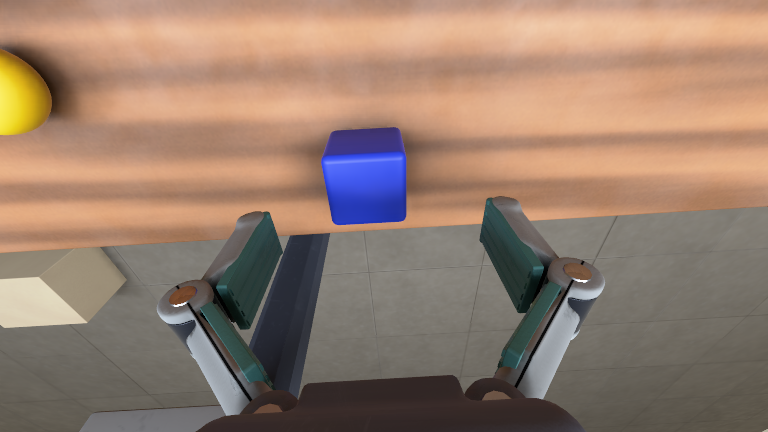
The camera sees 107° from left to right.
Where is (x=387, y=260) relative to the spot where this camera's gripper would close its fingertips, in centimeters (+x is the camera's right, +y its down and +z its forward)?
(2.0, 22.5, 135.2)

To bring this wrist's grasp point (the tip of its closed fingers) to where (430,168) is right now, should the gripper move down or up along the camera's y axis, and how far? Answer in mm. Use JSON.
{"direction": "up", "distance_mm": 37}

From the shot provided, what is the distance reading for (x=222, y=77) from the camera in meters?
0.165

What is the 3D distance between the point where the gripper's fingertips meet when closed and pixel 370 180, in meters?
0.030

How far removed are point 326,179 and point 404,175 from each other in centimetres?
4.2

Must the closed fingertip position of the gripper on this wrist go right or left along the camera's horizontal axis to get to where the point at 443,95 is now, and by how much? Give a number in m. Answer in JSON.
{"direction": "right", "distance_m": 0.038}

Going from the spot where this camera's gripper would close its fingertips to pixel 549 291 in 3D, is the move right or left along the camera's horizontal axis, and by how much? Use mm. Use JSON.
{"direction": "right", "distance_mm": 51}

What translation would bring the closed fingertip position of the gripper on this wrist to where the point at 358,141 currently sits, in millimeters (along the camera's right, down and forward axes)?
(-12, -46, 27)

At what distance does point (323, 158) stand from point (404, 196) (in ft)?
0.159

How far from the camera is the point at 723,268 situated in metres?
1.597

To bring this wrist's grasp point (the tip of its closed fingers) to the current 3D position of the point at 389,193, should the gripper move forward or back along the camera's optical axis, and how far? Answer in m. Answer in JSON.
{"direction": "forward", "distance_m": 0.024}

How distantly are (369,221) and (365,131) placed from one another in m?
0.055

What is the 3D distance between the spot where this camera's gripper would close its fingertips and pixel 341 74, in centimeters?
9.3

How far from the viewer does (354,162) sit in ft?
0.489

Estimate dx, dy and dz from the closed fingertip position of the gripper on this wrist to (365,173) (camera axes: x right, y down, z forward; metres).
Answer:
(-0.008, -0.027, 0.016)

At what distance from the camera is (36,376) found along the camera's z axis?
2038 mm

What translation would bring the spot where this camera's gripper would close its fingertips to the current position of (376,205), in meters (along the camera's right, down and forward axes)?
(-0.002, -0.010, 0.028)

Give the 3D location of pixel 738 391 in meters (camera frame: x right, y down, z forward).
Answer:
(3.079, 1.524, 2.512)

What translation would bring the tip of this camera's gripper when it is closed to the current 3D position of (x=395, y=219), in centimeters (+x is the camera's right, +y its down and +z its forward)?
(0.9, -0.2, 3.4)

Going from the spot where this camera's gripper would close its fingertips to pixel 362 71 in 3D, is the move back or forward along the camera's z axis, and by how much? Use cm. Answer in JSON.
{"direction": "forward", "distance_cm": 2.9}
